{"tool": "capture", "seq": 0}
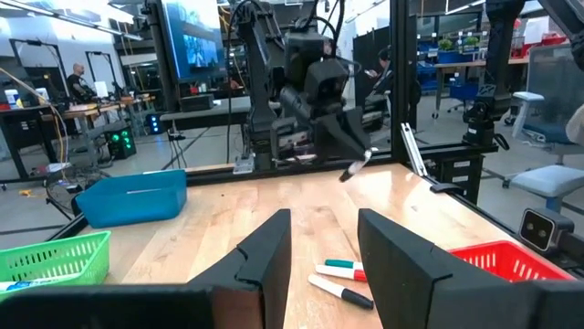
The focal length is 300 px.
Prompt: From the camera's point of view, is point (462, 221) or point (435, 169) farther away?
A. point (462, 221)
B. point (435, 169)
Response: B

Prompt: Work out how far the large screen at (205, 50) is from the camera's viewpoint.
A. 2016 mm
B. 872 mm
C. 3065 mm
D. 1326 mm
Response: D

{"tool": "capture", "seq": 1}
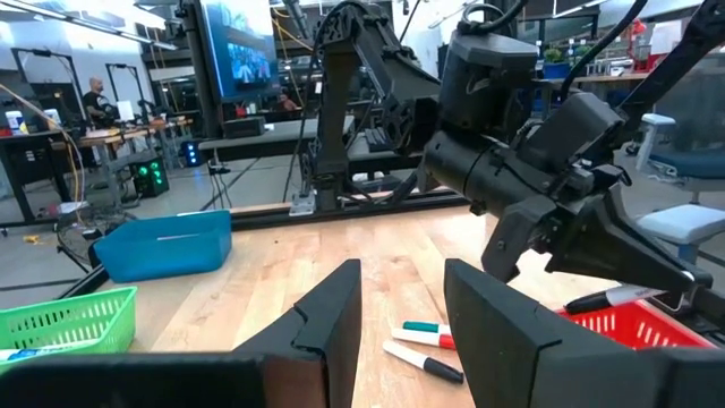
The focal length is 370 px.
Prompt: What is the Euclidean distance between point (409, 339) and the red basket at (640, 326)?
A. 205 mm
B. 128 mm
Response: A

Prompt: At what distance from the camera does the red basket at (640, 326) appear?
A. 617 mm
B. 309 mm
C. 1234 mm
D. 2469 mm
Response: B

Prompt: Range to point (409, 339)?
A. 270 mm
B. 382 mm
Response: B

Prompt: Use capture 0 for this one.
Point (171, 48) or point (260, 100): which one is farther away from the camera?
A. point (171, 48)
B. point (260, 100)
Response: A

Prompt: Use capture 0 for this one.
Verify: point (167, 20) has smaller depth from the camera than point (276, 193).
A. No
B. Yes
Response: A

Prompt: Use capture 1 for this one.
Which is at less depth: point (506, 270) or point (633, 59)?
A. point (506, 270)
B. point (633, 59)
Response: A

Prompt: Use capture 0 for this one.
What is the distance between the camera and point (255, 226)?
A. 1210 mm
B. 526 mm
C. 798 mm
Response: B

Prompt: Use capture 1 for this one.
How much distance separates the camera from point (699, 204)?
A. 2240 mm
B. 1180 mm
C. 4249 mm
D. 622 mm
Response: A

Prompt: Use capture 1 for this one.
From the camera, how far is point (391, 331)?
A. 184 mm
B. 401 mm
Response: B

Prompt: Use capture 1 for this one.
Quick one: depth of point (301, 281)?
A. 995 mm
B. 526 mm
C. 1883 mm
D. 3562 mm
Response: B

